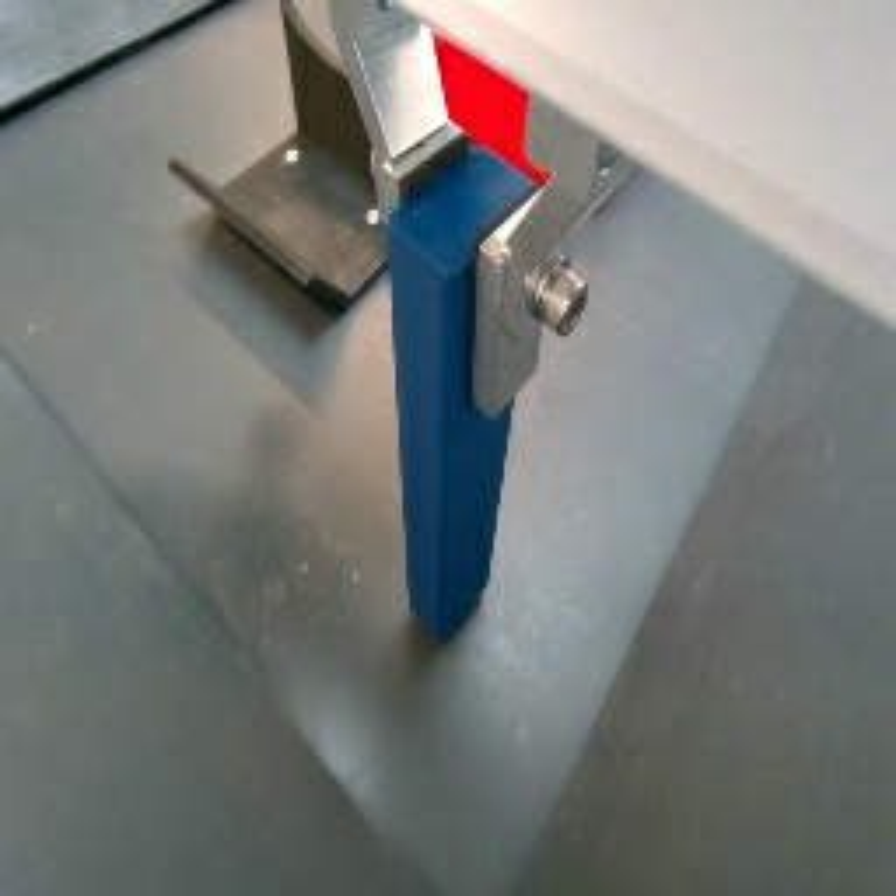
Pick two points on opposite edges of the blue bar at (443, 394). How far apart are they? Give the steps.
True size ≈ 14.6 cm
Opposite edges: (423, 623), (464, 163)
Size in the image = sqrt((464 - 423)^2 + (623 - 163)^2) = 462 px
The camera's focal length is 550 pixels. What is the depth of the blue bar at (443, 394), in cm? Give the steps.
Distance from the camera = focal length * true size / size in the image = 550 * 14.6 / 462 = 17.4 cm
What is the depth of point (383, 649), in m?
0.238
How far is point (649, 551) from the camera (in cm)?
26.3
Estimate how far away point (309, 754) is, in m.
0.206
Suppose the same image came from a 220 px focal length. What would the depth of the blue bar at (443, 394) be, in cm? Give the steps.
Distance from the camera = focal length * true size / size in the image = 220 * 14.6 / 462 = 7.0 cm
